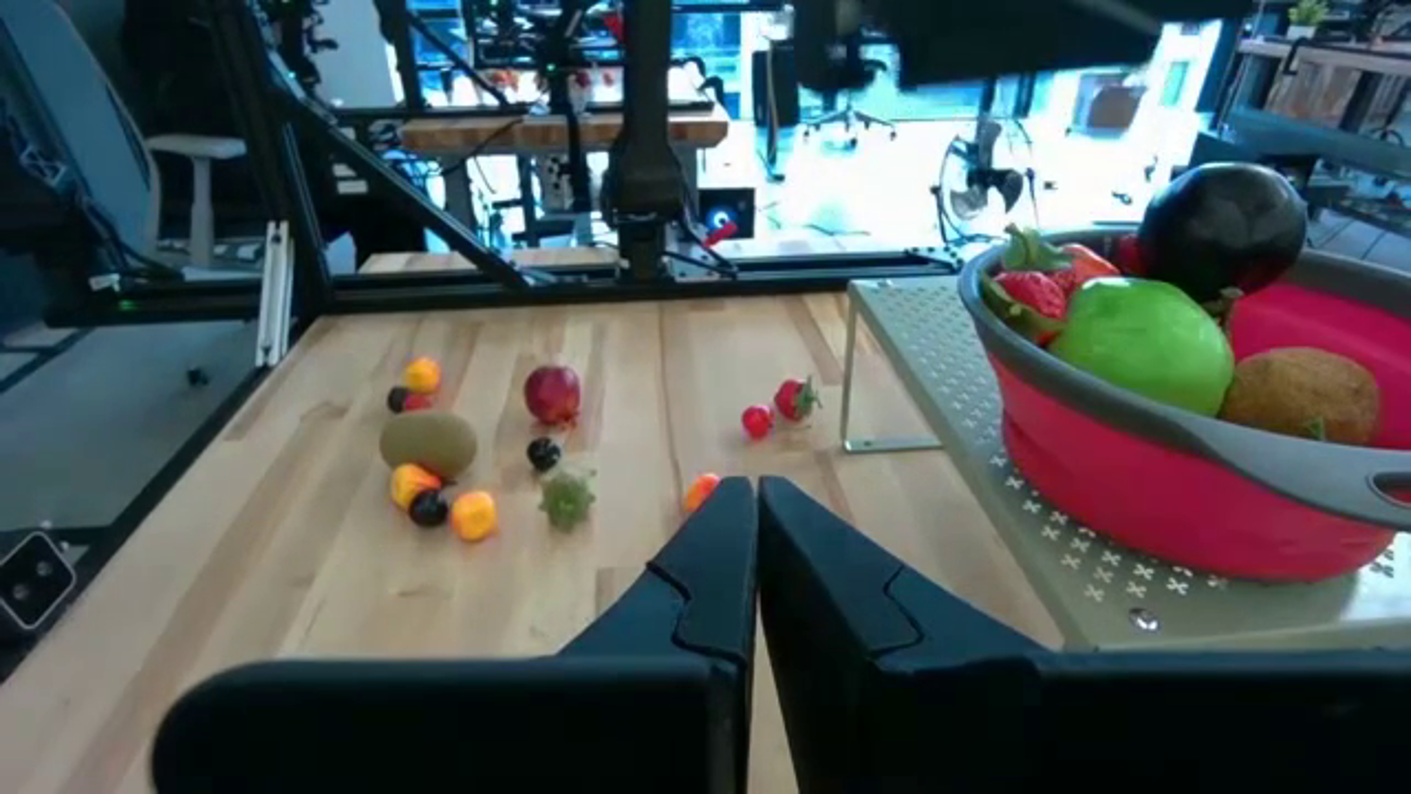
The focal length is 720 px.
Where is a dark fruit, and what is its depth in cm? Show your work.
Pixel: (1222, 232)
Opposite edges: (1222, 164), (1222, 290)
Apparent size = 290 − 164 = 126 px
Actual size ≈ 5.1 cm
Depth = focal length × actual size ÷ apparent size = 720 × 5.1 ÷ 126 = 29.1 cm
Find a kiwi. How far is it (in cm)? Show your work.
Pixel: (428, 437)
Opposite edges: (382, 431), (474, 452)
Apparent size = √((474 − 382)² + (452 − 431)²) = 94 px
Actual size ≈ 6.8 cm
Depth = focal length × actual size ÷ apparent size = 720 × 6.8 ÷ 94 = 52.1 cm
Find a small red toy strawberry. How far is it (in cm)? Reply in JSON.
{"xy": [796, 398], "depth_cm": 58.6}
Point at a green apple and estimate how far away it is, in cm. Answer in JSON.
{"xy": [1143, 338], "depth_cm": 25.5}
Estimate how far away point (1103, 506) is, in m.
0.25
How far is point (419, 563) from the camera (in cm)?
45.7
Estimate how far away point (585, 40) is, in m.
1.93
